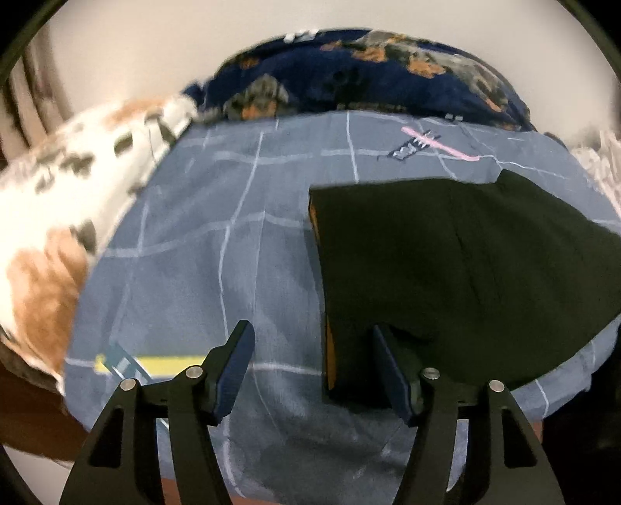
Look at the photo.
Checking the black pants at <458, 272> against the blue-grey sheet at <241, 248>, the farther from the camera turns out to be the blue-grey sheet.
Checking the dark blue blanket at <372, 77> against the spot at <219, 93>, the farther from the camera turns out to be the spot at <219, 93>.
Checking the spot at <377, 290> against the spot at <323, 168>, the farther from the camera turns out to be the spot at <323, 168>.
